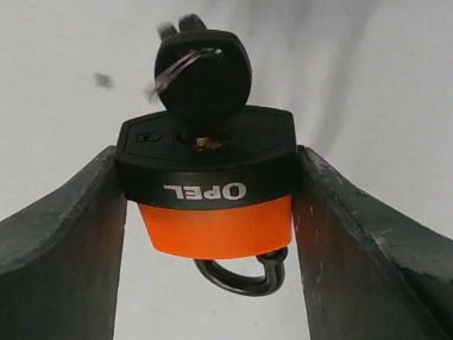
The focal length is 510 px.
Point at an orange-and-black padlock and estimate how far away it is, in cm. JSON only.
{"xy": [215, 221], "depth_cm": 12.9}
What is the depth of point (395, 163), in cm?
20.2
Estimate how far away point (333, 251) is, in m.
0.093
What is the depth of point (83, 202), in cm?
9.8
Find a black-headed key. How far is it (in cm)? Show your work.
Pixel: (203, 79)
Endpoints: (161, 101), (238, 39)
Size in pixels = sqrt((238 - 161)^2 + (101 - 39)^2) = 99 px
True size: about 2.4 cm
Distance = focal length * true size / size in pixels = 510 * 2.4 / 99 = 12.4 cm
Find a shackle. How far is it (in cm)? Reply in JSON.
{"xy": [239, 277], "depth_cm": 17.1}
